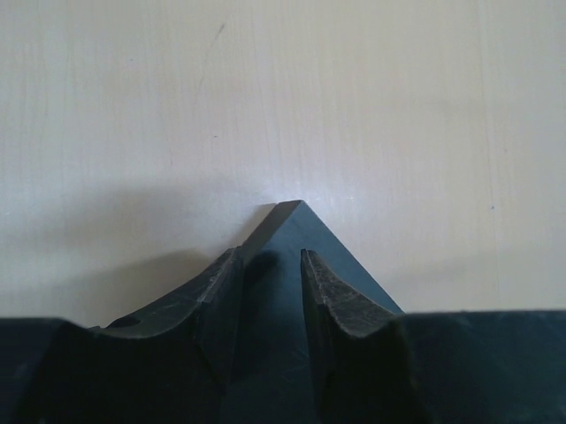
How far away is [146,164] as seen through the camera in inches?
6.03

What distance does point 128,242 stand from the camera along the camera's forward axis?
5.86 inches

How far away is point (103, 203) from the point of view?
0.475 ft

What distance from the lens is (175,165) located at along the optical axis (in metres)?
0.159

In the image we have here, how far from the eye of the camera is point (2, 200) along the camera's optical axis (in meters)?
0.129

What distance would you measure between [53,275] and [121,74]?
89 mm

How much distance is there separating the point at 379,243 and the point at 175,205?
0.408ft

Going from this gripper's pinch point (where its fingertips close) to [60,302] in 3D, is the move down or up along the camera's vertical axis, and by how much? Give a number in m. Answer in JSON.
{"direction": "down", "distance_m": 0.018}

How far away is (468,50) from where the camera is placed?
0.859 ft

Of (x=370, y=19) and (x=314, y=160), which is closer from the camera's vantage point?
(x=314, y=160)

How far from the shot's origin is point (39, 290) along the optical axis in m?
0.133

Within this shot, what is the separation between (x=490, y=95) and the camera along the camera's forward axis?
0.897 feet

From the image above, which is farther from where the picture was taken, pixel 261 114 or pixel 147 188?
pixel 261 114

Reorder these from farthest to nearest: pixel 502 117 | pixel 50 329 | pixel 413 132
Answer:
pixel 502 117
pixel 413 132
pixel 50 329

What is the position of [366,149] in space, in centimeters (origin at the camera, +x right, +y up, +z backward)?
(5.0, 4.1, -21.2)

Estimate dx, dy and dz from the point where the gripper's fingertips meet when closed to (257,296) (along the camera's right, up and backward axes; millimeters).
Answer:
(-7, -19, -6)

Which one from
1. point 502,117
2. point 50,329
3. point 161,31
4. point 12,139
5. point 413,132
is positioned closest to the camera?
point 50,329

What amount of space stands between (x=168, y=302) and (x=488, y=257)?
0.845 feet

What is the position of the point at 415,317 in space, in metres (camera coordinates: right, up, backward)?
(0.013, -0.010, -0.034)

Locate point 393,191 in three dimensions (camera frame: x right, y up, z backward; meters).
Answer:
(0.070, 0.017, -0.222)

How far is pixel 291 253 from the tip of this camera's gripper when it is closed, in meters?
0.017

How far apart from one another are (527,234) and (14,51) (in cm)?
35.6

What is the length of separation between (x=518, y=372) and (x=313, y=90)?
0.611ft

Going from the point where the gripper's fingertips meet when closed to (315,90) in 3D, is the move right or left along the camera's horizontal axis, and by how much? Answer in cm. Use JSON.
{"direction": "right", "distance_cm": 2.3}

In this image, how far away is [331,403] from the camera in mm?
73

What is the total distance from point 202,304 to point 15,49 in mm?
129

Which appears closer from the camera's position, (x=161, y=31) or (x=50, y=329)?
(x=50, y=329)
